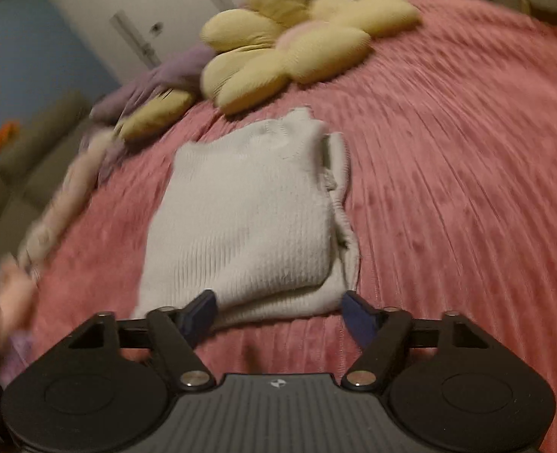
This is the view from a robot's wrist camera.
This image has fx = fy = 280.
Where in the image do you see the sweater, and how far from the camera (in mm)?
x=247, y=215, 213 millimetres

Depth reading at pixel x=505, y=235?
Approximately 126 millimetres

